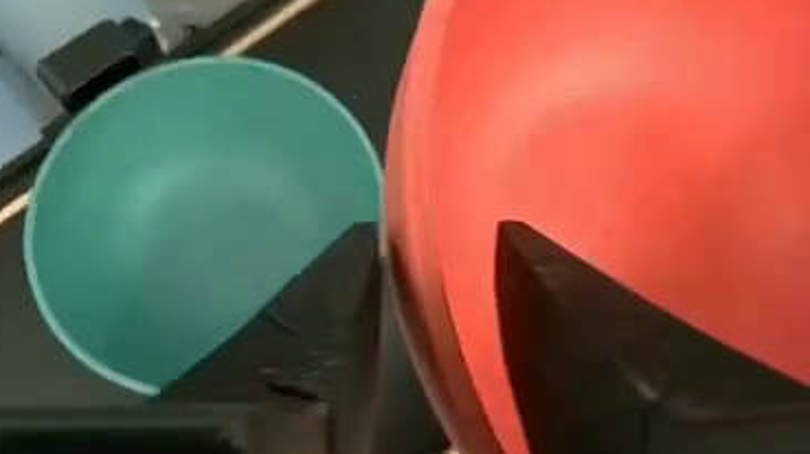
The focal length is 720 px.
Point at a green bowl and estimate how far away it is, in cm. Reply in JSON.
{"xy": [209, 174], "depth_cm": 36.3}
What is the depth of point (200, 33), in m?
0.424
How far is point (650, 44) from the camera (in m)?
0.162
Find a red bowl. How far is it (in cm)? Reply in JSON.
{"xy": [771, 108], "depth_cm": 16.6}
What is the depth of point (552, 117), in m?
0.156
